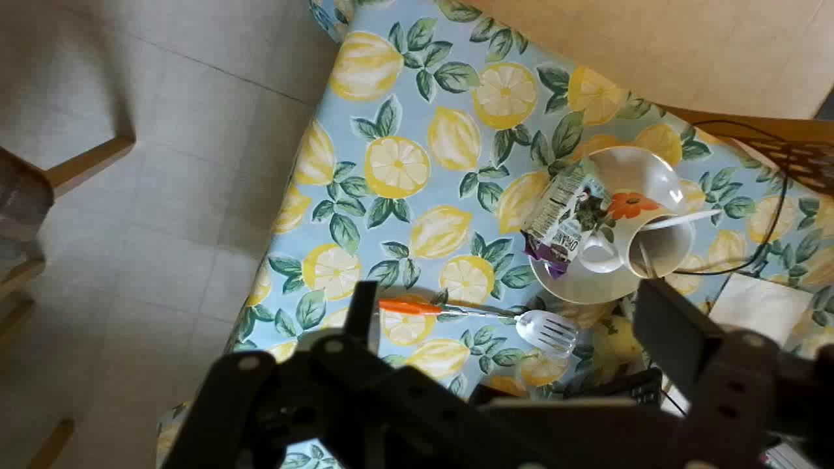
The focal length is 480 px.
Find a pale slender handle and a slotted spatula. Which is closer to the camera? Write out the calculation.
Pale slender handle: at (606, 266), depth ≈ 56.8 cm
Slotted spatula: at (545, 329), depth ≈ 67.8 cm
Depths: 56.8 < 67.8
Answer: pale slender handle
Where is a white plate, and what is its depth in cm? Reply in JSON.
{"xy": [635, 171], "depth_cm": 60.0}
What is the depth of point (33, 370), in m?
1.405
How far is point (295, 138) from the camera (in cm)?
129.2
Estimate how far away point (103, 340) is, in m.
1.416
